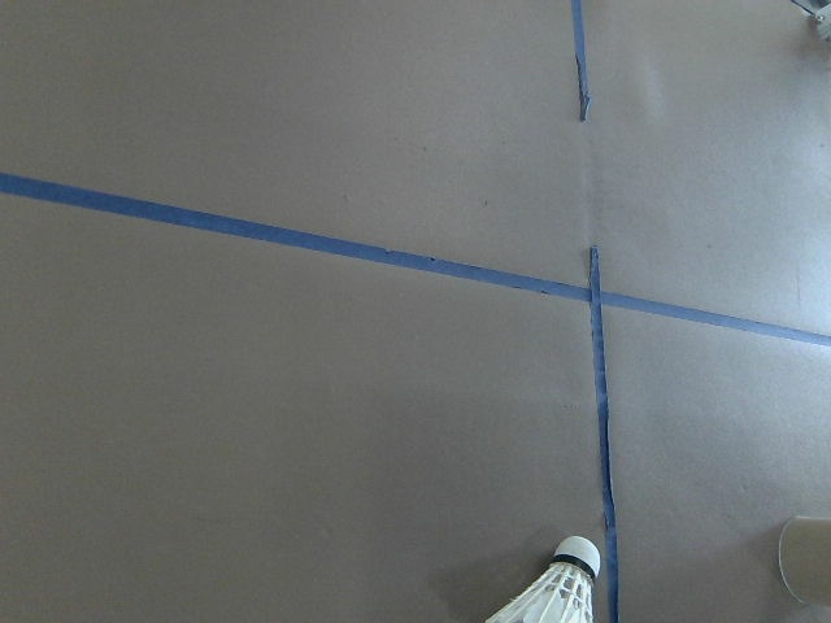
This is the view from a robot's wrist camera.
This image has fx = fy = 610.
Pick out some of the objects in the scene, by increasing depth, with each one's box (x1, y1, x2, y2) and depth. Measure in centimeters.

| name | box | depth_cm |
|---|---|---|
| white shuttlecock | [486, 536, 600, 623] | 33.9 |
| white cylindrical object | [779, 517, 831, 606] | 45.9 |

